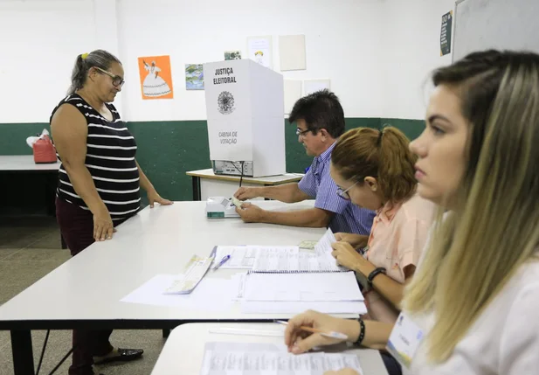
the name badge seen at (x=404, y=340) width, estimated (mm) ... 67
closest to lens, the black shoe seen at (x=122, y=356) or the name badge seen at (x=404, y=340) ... name badge
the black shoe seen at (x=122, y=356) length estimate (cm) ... 21
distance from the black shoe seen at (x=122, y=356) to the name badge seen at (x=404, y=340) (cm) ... 149
